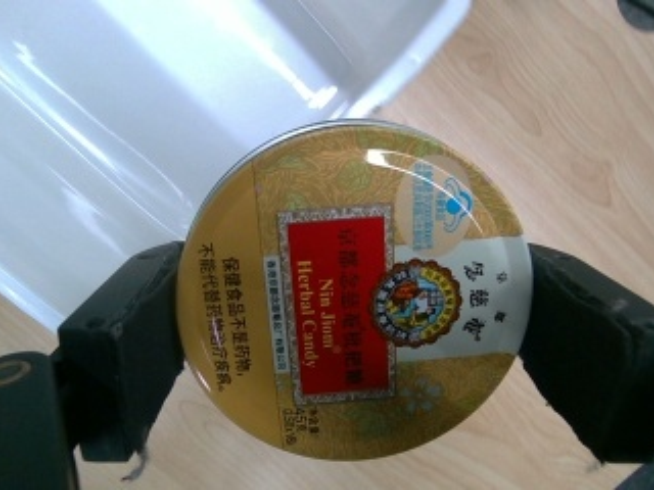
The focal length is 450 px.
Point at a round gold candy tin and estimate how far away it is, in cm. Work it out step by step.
Location: (356, 280)
Edge pixels: (178, 289), (530, 289)
Size in the image = 530 - 178 = 352 px
Physical size ≈ 6.6 cm
Depth = focal length * physical size / size in the image = 450 * 6.6 / 352 = 8.4 cm
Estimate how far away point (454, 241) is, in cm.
8.0
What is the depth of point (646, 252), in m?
0.290
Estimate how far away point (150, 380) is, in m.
0.076
